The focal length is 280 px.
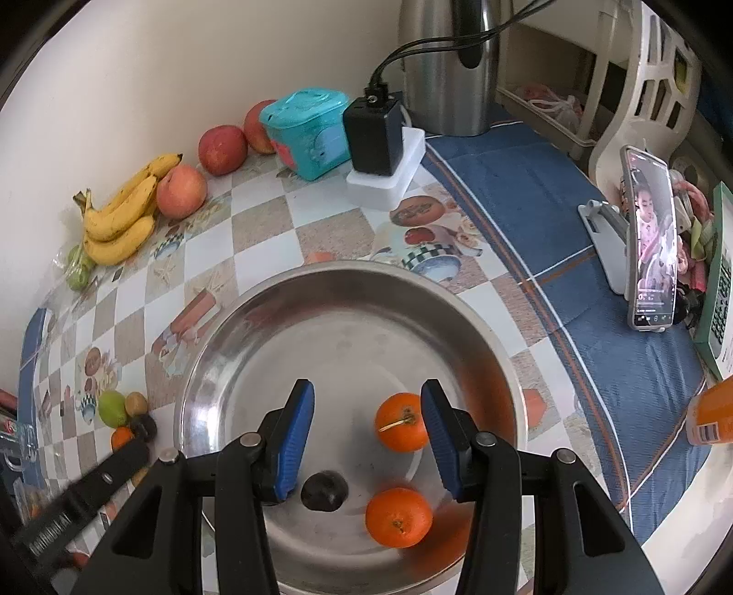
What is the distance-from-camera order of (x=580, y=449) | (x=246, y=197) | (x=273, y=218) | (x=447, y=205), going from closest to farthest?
(x=580, y=449)
(x=447, y=205)
(x=273, y=218)
(x=246, y=197)

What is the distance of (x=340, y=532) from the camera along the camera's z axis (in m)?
0.15

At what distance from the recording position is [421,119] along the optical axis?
0.29 meters

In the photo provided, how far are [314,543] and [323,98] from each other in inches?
14.98

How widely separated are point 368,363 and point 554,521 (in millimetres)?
159

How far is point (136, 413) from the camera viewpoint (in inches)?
7.22

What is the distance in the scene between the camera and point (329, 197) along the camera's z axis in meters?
0.27

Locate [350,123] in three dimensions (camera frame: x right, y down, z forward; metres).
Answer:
(-0.012, -0.151, 0.183)

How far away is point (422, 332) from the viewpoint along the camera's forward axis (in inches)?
7.53

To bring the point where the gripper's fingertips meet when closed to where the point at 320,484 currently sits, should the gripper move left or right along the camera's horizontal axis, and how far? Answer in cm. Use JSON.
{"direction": "left", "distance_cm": 2.9}

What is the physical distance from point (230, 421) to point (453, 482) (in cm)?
18.1

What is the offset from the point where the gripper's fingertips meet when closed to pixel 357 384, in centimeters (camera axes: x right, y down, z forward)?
(-0.6, 1.1, 6.1)

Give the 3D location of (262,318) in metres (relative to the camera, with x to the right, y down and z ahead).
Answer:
(-0.077, 0.003, 0.201)

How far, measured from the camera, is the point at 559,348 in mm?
176

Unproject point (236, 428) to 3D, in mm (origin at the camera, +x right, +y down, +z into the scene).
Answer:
(-98, 87, 186)

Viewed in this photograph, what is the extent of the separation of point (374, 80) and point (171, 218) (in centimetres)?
29.7

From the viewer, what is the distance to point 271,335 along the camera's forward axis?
0.681 ft

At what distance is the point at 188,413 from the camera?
168 millimetres

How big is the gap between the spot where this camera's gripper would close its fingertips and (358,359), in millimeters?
68

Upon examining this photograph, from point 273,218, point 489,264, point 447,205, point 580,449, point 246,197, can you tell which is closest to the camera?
point 580,449

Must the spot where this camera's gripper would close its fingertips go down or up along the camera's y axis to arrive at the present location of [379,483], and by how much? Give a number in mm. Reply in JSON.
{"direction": "down", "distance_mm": 75}

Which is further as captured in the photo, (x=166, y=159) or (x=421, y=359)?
(x=166, y=159)

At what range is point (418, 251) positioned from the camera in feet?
0.74

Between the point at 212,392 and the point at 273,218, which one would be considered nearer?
the point at 212,392

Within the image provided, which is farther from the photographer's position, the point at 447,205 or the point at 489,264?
the point at 447,205

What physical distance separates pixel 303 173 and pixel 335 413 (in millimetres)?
245

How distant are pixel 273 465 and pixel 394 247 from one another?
0.648 ft
